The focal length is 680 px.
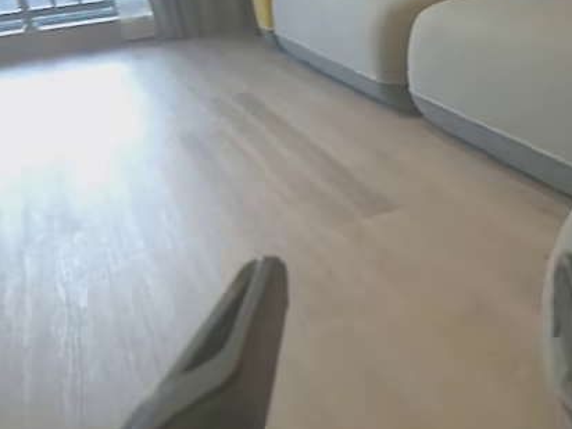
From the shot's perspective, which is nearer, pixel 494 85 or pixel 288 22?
pixel 494 85

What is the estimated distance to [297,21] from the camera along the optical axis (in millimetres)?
2489

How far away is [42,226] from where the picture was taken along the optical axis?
1.60 meters

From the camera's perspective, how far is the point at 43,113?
249.2 cm

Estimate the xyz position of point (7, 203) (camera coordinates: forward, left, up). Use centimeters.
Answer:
(175.2, 63.2, 2.8)

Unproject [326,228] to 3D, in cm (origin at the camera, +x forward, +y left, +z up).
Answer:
(137.9, -8.2, -2.8)

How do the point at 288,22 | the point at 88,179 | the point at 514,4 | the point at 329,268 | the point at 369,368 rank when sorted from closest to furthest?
the point at 369,368, the point at 329,268, the point at 514,4, the point at 88,179, the point at 288,22

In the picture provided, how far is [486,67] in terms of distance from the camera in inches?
55.62

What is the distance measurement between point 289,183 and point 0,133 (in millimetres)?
1115

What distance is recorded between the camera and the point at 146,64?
297.9 cm

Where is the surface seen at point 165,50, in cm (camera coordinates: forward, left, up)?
(320.9, 52.2, 73.3)

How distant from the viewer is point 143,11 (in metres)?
3.50

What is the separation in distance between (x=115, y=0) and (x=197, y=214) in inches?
89.45

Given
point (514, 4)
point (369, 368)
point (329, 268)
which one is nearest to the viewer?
point (369, 368)

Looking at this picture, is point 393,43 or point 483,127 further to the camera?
point 393,43

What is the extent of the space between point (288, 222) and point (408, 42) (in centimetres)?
63.4

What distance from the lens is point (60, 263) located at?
1429 mm

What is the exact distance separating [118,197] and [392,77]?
76.6 cm

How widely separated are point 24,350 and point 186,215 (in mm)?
467

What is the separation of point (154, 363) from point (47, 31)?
268.8 cm

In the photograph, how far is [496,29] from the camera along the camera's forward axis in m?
1.37

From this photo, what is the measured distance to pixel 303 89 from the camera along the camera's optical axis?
231.6 cm

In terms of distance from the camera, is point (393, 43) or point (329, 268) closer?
point (329, 268)
